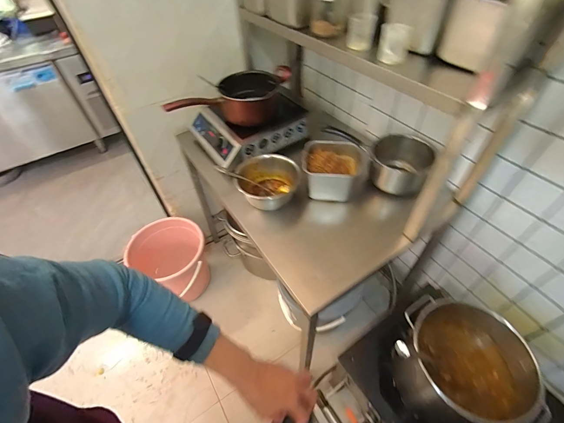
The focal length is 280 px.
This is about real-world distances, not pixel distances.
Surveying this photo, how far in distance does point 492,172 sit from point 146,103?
3.728ft

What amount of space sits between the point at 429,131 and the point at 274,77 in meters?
0.540

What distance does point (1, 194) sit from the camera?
176.6cm

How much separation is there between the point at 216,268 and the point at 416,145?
1.144 m

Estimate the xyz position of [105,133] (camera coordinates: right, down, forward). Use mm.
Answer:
(-1319, -585, 2101)

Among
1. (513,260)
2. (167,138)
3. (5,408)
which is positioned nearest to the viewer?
(5,408)

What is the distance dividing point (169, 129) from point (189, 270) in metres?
0.588

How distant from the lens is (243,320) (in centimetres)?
136.8

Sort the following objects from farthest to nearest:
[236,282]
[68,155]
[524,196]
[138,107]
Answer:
[68,155], [236,282], [138,107], [524,196]

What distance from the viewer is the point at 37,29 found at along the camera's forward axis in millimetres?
1700

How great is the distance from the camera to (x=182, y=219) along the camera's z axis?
1.349 meters

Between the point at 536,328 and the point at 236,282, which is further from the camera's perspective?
the point at 236,282

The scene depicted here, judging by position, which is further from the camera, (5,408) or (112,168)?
(112,168)

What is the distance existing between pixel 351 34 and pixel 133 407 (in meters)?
1.497

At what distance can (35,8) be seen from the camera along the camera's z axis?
1726 millimetres

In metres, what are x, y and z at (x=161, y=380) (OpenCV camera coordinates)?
(-0.517, 0.729, 1.212)

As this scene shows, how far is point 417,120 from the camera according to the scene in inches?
33.83

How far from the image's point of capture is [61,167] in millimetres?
2011

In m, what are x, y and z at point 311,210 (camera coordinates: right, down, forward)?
(0.093, -0.003, 0.890)

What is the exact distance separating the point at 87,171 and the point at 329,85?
6.099 ft

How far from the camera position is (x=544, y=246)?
0.725 metres

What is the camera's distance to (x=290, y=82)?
1.301m

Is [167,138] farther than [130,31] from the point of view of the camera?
Yes
